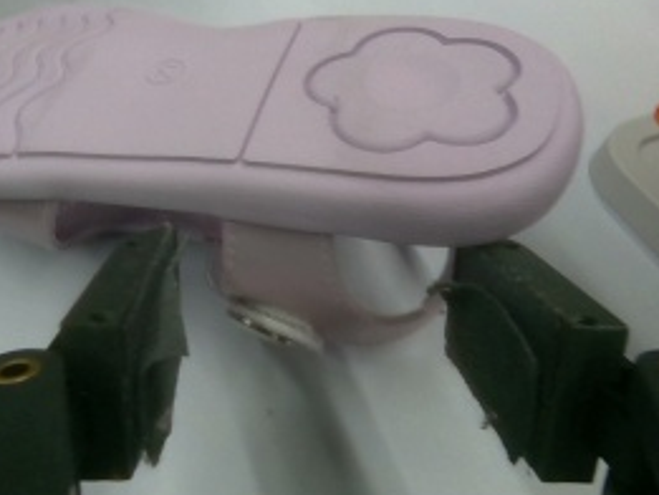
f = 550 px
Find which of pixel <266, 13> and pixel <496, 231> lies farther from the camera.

I'd go with pixel <266, 13>.

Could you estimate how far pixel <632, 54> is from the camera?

Somewhere near 247 mm.

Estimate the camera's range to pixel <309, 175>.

The depth is 97 mm.

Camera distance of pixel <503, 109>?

I'd say 100 mm.

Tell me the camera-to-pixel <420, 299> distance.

That's 159 mm.

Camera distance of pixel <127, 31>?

Somewhere near 132 mm.

